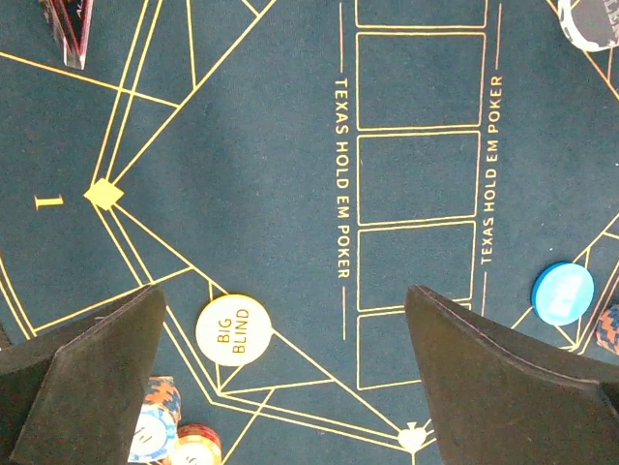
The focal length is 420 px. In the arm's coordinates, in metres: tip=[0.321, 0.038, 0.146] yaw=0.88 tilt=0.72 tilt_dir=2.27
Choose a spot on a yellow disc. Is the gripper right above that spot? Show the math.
Yellow disc: at (232, 331)
Where the gripper would land: (258, 232)
Error right in the picture ≈ -0.018 m
Error up in the picture ≈ -0.067 m
Picture right, in the arm's axes = (cos(yaw), sin(yaw)) = (cos(0.88), sin(0.88)) = (0.637, 0.771)
Picture up, in the arm's axes = (-sin(yaw), cos(yaw)) = (-0.771, 0.637)
Move = error right · picture right + error up · picture up = -0.018 · (0.637, 0.771) + (-0.067) · (-0.771, 0.637) = (0.040, -0.057) m
New position = tip + move = (0.321, 0.038) + (0.040, -0.057) = (0.361, -0.019) m
Length of the move = √(0.040² + (-0.057)²) = 0.070 m
Lined up (within 0.02 m)? 0.070 ≥ 0.02, so no
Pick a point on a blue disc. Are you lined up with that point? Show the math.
Blue disc: at (563, 288)
Where the gripper would land: (258, 232)
Error right in the picture ≈ 0.233 m
Error up in the picture ≈ -0.047 m
Picture right, in the arm's axes = (cos(yaw), sin(yaw)) = (cos(0.88), sin(0.88)) = (0.637, 0.771)
Picture up, in the arm's axes = (-sin(yaw), cos(yaw)) = (-0.771, 0.637)
Move = error right · picture right + error up · picture up = 0.233 · (0.637, 0.771) + (-0.047) · (-0.771, 0.637) = (0.185, 0.150) m
New position = tip + move = (0.321, 0.038) + (0.185, 0.150) = (0.506, 0.188) m
Length of the move = √(0.185² + 0.150²) = 0.238 m
Lined up (within 0.02 m)? 0.238 ≥ 0.02, so no
